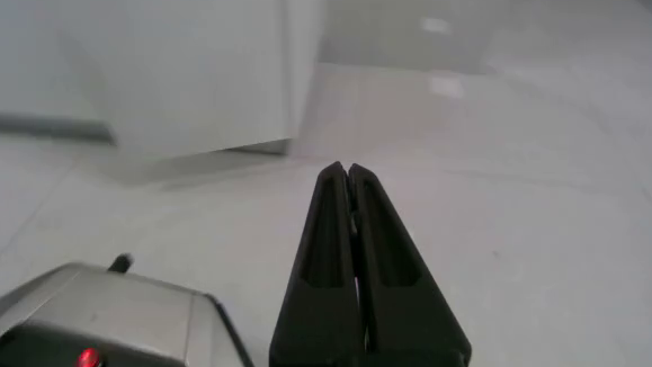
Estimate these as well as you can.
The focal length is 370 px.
From the viewpoint of this photo, the floor at <550, 208> is ninety-two centimetres away.
Of the two, the point at <502, 73> and the point at <588, 34>, the one nearest the camera is the point at <502, 73>.
Judging by eye, the point at <458, 227> is eighty-eight centimetres from the camera.
Comparing the point at <337, 27> and the point at <617, 5>, the more distant object is the point at <617, 5>.
The point at <449, 6> has a depth from the camera of one hundred twenty-one centimetres.
